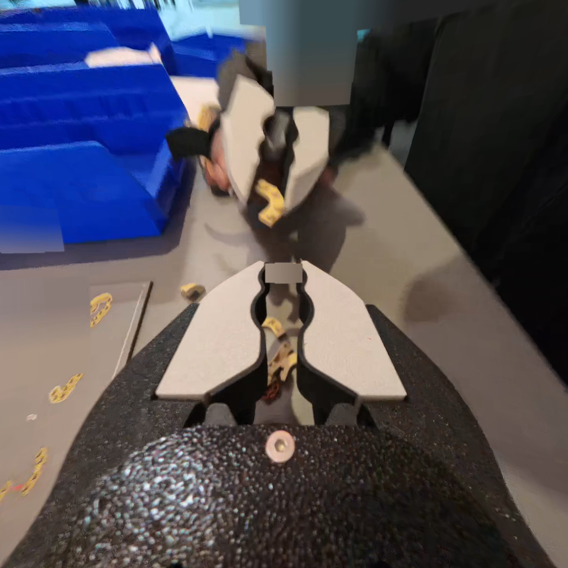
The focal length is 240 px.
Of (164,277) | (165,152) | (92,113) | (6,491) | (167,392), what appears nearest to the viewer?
(167,392)

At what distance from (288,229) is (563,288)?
0.710 ft

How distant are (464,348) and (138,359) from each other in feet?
0.68

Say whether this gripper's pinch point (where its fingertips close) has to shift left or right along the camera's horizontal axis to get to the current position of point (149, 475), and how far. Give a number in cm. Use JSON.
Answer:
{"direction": "left", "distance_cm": 2.4}

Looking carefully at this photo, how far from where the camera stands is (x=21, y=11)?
488 mm

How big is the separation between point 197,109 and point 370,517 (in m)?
0.48

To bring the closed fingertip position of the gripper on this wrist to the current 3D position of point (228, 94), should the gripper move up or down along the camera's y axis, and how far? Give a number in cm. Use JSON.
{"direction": "up", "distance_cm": 10.8}

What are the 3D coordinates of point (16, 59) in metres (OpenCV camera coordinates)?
(-0.465, -0.390, 0.414)

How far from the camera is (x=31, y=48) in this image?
402mm

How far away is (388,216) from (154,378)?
268mm

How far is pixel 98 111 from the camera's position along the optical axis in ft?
1.04

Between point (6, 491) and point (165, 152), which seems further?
point (165, 152)

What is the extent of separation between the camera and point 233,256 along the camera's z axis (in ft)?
0.79

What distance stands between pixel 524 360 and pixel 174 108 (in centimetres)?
46.0

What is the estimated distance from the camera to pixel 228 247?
24.7cm

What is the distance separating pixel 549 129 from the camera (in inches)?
6.15

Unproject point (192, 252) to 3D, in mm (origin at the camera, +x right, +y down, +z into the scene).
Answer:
(-94, -33, 246)

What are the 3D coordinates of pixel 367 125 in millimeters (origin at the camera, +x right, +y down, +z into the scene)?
(117, -221, 333)

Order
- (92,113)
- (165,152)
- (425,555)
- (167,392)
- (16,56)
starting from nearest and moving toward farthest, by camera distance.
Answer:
(425,555) → (167,392) → (165,152) → (92,113) → (16,56)

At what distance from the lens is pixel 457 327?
0.19 m

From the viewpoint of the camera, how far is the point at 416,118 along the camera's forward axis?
0.35 meters

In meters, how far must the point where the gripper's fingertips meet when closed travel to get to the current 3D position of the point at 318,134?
0.10

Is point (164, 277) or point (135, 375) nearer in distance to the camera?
point (135, 375)

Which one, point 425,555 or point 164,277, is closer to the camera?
point 425,555

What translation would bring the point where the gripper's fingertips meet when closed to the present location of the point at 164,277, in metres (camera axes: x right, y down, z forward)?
(-0.114, 0.004, 0.085)

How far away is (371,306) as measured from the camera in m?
0.09

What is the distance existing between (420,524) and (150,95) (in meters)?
0.44
